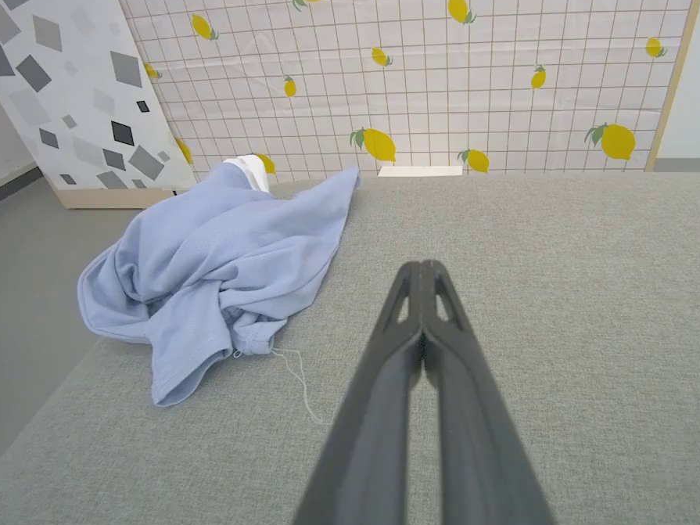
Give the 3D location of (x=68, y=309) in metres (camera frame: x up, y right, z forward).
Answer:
(-0.112, -0.677, 1.011)

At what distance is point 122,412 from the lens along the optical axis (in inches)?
11.46

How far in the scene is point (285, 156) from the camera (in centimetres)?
107.1

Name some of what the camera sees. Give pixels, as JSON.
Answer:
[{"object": "loose thread", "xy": [305, 393]}]

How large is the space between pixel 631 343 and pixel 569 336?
4.0cm

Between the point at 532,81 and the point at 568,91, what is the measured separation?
0.286ft

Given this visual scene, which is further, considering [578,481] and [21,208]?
[21,208]

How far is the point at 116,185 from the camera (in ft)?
4.225

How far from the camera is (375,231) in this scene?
388mm

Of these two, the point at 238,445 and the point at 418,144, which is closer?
the point at 238,445

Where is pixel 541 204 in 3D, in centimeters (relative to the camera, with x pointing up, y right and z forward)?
(6.2, 20.4, 38.0)

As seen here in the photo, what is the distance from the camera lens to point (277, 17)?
844 millimetres

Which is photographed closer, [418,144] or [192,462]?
[192,462]

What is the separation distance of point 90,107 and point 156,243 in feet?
3.474

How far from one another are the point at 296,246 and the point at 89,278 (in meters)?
0.173

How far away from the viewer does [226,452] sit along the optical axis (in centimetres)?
24.8

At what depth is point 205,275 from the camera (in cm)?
30.9

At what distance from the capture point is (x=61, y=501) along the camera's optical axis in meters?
0.255
